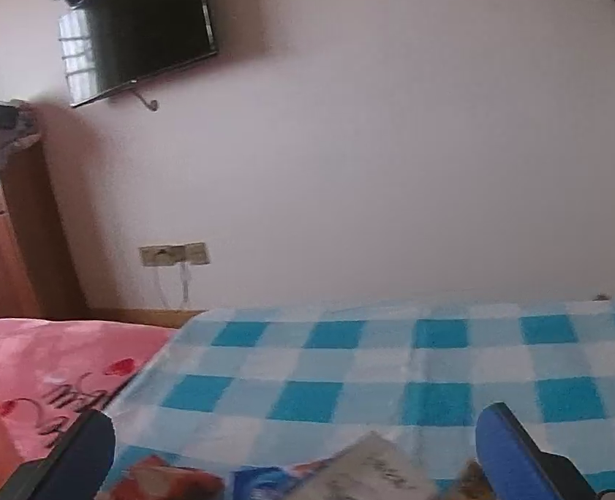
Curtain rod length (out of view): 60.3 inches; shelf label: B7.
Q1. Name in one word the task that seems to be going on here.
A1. Tidying

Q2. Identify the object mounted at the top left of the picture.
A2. It is a flat-screen TV mounted on the wall.

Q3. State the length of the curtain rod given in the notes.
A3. 60.3 inches

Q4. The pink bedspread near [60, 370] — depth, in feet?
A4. ~2.3 feet.

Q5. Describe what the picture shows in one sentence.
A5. A gripper's two fingers reach toward several items, some looking like packets, by a blue-and-white checked cloth, with pink fabric to the left and a pale wall with a TV and sockets behind.

